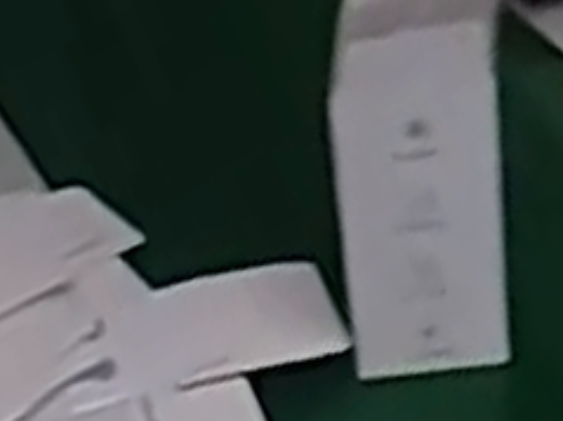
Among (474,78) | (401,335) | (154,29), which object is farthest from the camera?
(154,29)

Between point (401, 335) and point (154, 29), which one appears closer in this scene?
point (401, 335)

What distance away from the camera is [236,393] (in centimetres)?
78.6

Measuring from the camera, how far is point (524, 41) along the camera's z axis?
107.8 centimetres

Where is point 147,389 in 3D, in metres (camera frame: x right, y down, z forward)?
(-0.059, 0.079, 0.787)

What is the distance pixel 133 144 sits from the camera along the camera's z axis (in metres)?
1.648

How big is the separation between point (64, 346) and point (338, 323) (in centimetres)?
12.6

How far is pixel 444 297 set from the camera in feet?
2.601

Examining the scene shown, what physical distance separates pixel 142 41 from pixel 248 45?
9.6cm

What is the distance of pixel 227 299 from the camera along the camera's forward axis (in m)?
0.834

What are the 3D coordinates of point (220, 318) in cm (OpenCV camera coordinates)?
(-2.8, 5.0, 82.2)

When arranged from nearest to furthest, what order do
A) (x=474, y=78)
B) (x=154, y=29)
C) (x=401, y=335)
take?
(x=474, y=78) < (x=401, y=335) < (x=154, y=29)

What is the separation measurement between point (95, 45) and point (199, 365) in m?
0.869

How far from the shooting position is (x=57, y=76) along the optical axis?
5.396 ft

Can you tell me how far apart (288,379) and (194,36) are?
2.666ft

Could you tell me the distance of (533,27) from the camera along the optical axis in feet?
3.483

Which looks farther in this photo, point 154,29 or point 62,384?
point 154,29

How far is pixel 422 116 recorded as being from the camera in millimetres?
733

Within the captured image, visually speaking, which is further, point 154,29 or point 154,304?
point 154,29

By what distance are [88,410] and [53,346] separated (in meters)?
0.049

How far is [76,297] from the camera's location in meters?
0.854

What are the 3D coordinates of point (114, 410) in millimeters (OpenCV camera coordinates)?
(-73, 87, 783)

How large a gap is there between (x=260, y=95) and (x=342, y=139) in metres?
0.891
